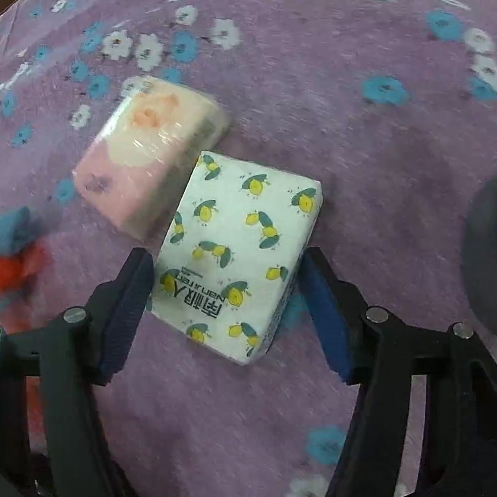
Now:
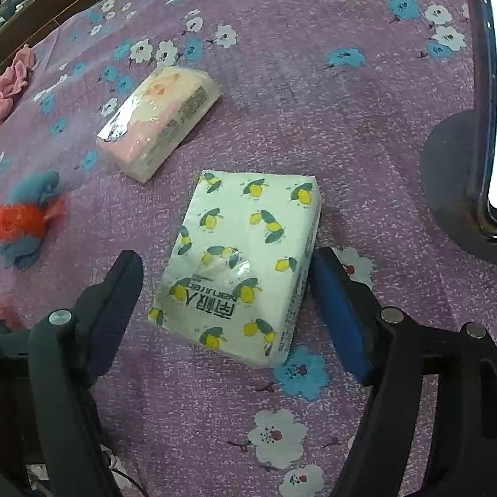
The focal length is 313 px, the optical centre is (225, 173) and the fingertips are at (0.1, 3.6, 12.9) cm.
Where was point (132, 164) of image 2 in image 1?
[125, 224]
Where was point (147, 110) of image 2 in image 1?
[139, 150]
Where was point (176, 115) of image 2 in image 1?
[177, 160]
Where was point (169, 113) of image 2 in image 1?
[169, 158]
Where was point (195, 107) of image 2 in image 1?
[198, 144]
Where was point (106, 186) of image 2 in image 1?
[91, 236]
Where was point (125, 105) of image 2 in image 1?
[107, 132]
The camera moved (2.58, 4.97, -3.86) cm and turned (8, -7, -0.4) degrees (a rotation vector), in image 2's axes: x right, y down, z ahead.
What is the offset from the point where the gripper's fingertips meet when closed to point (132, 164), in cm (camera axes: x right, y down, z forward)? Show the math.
Same point in image 1: (125, 224)
Lens distortion: small
With the camera's turn undone = (125, 224) rotated by (-8, 7, 0.4) degrees = (163, 267)
Disparity in y = 267 - 164 = 103 px
Pixels from centre = 267 - 173 = 94 px
Depth = (focal length · move down - pixels from centre · move ahead) / disparity = (313 · 4.97 - 94 · (-3.86)) / 103 = (1555.61 - (-362.84)) / 103 = 1918.45 / 103 = 18.6 cm
Right of the camera ≈ -5.7 cm
Down from the camera ≈ -0.6 cm
Offset = (right, down, depth) - fingertips = (-5.7, -0.6, 18.6) - (0.1, 3.6, 12.9) = (-5.8, -4.2, 5.7) cm
Between the fingers? no
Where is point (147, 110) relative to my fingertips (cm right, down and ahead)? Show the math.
Same point in image 1: (139, 150)
Lens distortion: small
With the camera's turn undone = (139, 150) rotated by (-8, 7, 0.4) degrees = (179, 193)
Disparity in y = 193 - 110 = 83 px
Pixels from centre = 193 - 173 = 20 px
Depth = (focal length · move down - pixels from centre · move ahead) / disparity = (313 · 4.97 - 20 · (-3.86)) / 83 = (1555.61 - (-77.2)) / 83 = 1632.81 / 83 = 19.7 cm
Right of the camera ≈ -5.1 cm
Down from the camera ≈ -4.1 cm
Offset = (right, down, depth) - fingertips = (-5.1, -4.1, 19.7) - (0.1, 3.6, 12.9) = (-5.2, -7.7, 6.8) cm
Between the fingers? no
